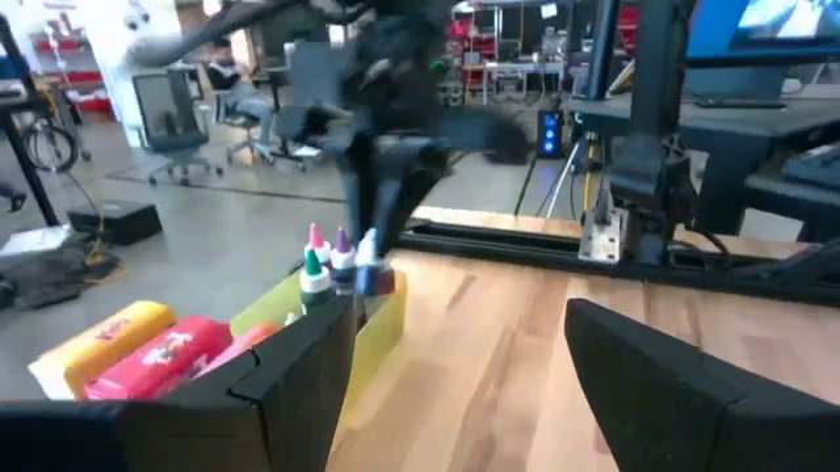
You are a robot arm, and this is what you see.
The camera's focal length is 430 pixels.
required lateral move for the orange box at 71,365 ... Left
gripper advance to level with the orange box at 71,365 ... 112 millimetres
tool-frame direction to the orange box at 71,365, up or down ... Down
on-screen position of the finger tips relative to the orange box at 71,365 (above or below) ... Above
